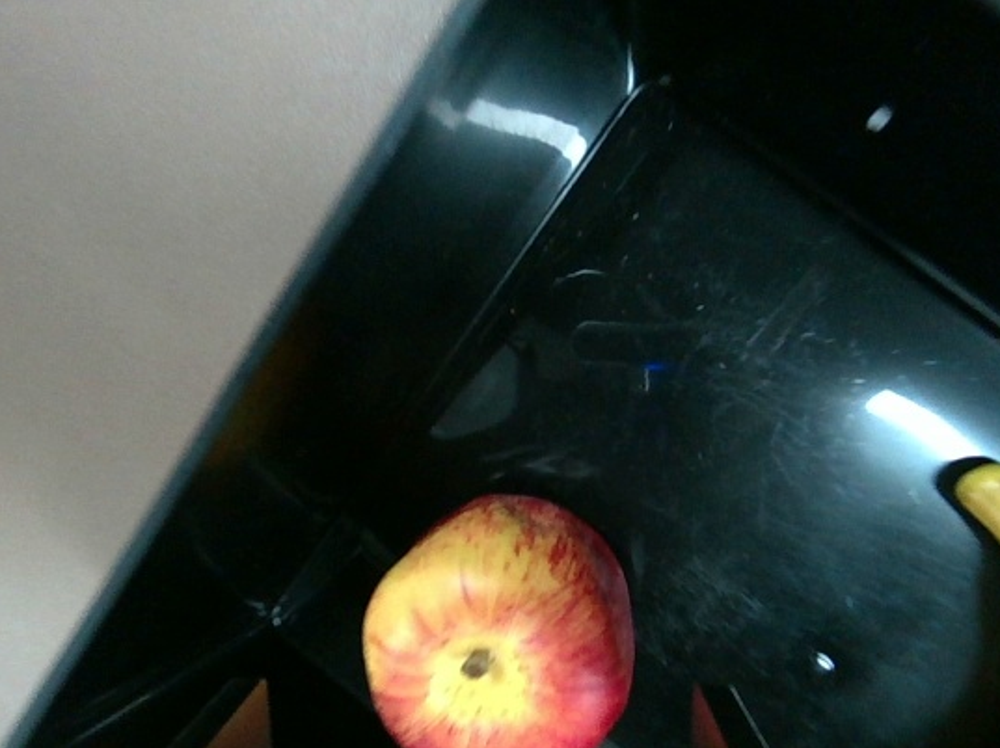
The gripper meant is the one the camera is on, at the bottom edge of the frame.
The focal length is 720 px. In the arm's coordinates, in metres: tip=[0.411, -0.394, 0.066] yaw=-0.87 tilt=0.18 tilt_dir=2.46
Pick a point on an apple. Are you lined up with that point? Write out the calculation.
Apple: pixel (496, 631)
Where the gripper would land: (485, 715)
Offset right in the image ~ 0.004 m
Offset up in the image ~ 0.020 m
Image right, in the arm's axes = (cos(yaw), sin(yaw)) = (cos(-0.87), sin(-0.87)) = (0.645, -0.764)
Image up, in the arm's axes = (-sin(yaw), cos(yaw)) = (0.764, 0.645)
Move = offset right * image right + offset up * image up = 0.004 * (0.645, -0.764) + 0.020 * (0.764, 0.645) = (0.018, 0.010) m
New position = tip + move = (0.411, -0.394) + (0.018, 0.010) = (0.429, -0.384) m
Length of the move = sqrt(0.018**2 + 0.010**2) = 0.021 m
Lined up (within 0.02 m)? 0.021 >= 0.02, so no
